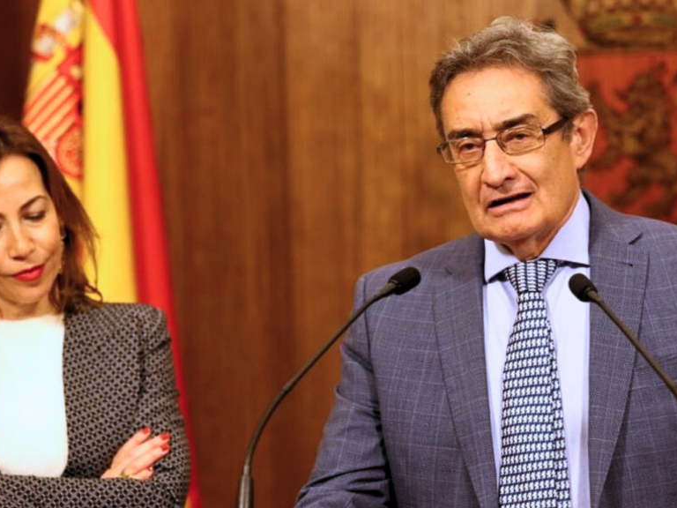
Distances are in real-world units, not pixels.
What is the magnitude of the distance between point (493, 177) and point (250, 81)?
3.49 metres

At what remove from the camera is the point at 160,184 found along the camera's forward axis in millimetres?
8154

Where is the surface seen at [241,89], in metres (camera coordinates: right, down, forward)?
(-0.32, -0.54, 8.26)

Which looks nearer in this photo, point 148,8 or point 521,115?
point 521,115

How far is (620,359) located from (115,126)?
2.57 m

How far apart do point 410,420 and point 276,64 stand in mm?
3378

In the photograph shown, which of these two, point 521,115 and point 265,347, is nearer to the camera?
point 521,115

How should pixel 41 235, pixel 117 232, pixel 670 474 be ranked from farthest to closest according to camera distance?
1. pixel 117 232
2. pixel 41 235
3. pixel 670 474

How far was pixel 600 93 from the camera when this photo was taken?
25.5 ft

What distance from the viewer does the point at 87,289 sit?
19.9 feet

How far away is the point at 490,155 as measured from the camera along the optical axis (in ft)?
15.8

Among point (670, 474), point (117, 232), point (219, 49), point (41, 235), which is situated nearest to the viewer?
point (670, 474)

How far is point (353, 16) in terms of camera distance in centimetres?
806

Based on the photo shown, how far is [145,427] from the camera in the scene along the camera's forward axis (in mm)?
5651

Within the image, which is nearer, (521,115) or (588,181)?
(521,115)

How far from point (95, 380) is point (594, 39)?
2.60 m

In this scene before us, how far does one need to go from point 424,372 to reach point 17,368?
44.6 inches

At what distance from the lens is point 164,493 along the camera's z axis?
216 inches

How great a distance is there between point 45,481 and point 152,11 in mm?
3157

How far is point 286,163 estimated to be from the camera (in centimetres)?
824

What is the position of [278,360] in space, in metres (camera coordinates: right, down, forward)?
(-0.20, 0.35, 8.36)

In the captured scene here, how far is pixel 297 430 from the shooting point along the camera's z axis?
8.35 meters

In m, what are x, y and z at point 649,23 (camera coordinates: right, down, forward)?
(0.95, -0.70, 7.68)
